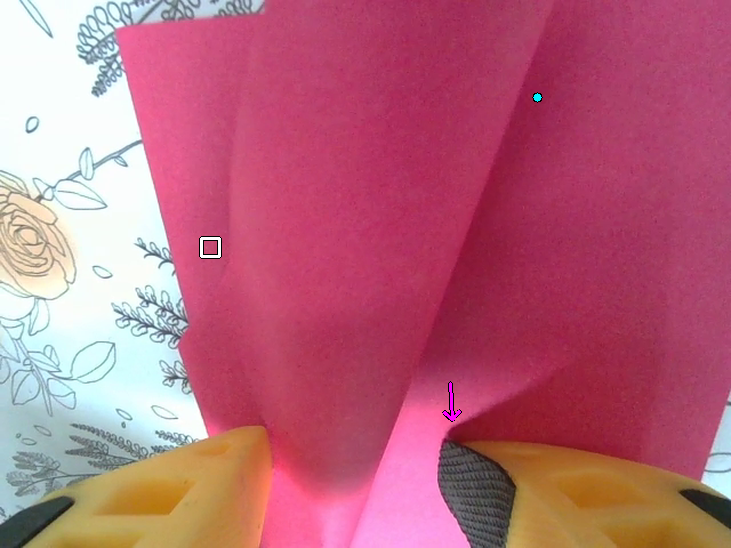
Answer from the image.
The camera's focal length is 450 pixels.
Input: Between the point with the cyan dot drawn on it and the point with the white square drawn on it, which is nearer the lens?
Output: The point with the cyan dot drawn on it
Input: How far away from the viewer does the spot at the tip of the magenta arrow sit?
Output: 82 mm
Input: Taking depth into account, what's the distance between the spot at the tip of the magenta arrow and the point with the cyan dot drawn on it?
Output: 56 mm
